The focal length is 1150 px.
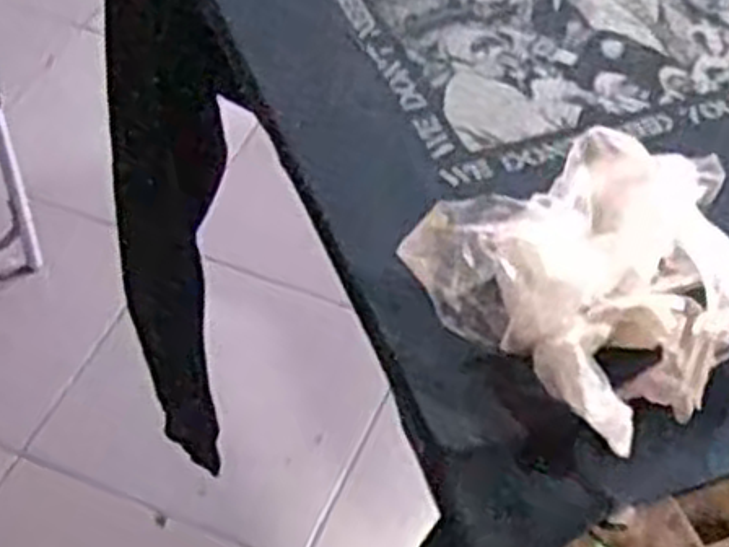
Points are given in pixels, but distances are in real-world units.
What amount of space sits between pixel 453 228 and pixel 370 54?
167mm

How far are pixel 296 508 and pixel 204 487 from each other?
0.119 metres

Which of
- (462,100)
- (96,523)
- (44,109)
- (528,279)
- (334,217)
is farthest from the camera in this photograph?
(44,109)

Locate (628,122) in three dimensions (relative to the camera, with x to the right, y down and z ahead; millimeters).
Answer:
(127, -72, 552)

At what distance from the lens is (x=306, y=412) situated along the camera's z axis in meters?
1.439

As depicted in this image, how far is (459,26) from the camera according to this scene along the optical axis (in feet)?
1.946

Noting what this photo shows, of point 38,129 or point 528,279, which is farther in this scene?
point 38,129

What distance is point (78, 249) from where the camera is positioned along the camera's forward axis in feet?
5.068

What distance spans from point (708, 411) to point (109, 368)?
1100 mm

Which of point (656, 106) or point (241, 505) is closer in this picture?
point (656, 106)

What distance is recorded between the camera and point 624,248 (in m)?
0.444

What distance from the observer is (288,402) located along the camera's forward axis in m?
1.435

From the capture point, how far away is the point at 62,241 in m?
1.577

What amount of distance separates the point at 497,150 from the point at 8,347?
1116mm

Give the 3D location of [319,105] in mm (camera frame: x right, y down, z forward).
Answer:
(-21, -80, 547)

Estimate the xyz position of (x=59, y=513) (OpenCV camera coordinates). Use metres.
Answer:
(-0.368, 0.290, 1.379)

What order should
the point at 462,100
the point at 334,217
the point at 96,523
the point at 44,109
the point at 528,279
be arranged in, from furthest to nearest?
1. the point at 44,109
2. the point at 96,523
3. the point at 462,100
4. the point at 334,217
5. the point at 528,279

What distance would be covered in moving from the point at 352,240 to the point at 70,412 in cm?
103.8

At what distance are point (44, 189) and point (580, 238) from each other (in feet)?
5.106

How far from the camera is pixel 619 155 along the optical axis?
46.4 centimetres

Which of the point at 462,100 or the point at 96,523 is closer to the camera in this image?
the point at 462,100

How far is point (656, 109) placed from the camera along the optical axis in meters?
0.558

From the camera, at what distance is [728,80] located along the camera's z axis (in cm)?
57.2
